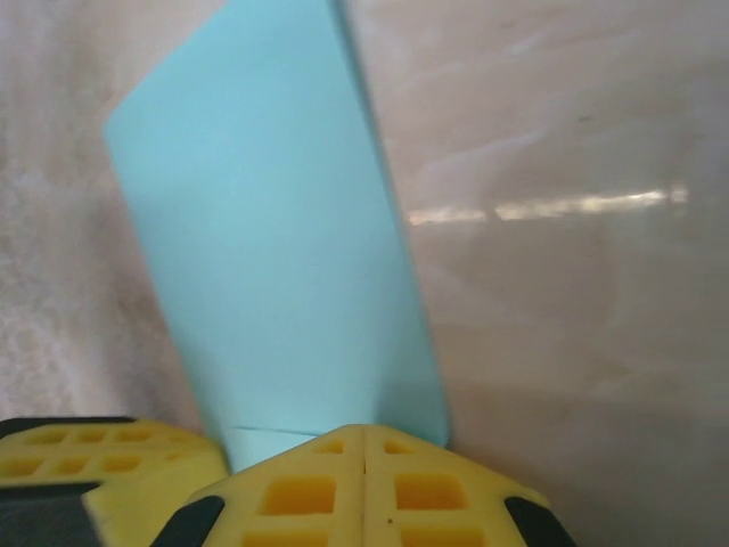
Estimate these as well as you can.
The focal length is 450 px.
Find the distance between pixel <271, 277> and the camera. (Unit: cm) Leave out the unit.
10.8

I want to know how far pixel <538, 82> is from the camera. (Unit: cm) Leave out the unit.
6.3

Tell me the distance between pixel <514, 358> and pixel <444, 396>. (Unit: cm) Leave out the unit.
1.6

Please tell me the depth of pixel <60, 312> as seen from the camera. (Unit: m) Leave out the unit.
0.219

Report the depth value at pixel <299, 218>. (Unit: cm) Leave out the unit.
9.8

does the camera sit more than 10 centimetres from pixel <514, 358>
no

